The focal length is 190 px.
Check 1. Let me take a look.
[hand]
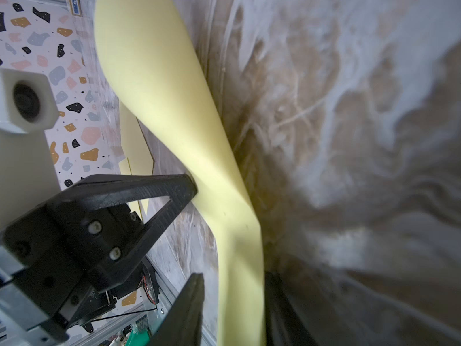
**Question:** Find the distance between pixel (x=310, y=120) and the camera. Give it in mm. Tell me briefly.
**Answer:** Close to 62mm.

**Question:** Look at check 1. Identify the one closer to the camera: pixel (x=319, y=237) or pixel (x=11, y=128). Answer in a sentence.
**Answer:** It's pixel (x=319, y=237).

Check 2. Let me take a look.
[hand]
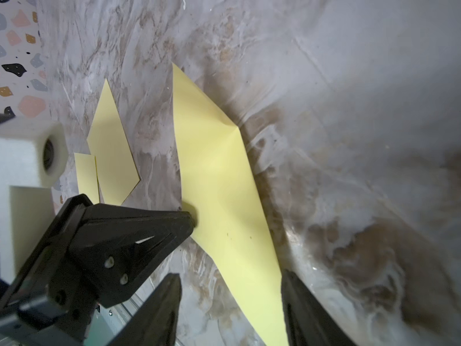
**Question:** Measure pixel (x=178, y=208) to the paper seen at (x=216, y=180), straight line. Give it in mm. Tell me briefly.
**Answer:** Straight line: 65mm.

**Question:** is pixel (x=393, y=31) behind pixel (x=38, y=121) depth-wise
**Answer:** no

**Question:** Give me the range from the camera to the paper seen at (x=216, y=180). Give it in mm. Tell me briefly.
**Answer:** Close to 143mm.

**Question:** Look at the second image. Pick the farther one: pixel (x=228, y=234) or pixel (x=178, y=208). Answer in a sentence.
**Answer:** Pixel (x=178, y=208) is deeper.

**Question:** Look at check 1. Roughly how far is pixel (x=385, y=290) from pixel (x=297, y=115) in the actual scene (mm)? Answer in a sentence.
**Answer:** It's about 55mm.

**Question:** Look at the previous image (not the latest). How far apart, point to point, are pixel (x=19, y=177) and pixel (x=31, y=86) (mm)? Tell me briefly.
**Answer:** approx 52mm

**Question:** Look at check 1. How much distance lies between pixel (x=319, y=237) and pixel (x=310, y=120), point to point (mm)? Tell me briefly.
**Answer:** About 38mm, straight-line.

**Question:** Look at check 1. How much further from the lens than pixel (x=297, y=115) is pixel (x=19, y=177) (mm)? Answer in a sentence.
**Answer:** The gap is 54mm.

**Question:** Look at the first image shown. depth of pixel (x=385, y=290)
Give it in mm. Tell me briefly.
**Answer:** 55mm or so.

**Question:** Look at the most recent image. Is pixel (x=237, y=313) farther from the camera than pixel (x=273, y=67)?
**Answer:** yes

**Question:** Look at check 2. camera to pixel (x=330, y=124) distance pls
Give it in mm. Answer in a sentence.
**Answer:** It's roughly 94mm from the lens.

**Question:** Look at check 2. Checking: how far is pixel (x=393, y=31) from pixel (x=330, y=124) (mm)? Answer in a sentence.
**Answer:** That's roughly 38mm.

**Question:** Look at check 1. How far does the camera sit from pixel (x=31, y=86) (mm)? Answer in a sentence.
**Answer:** It's 116mm away.

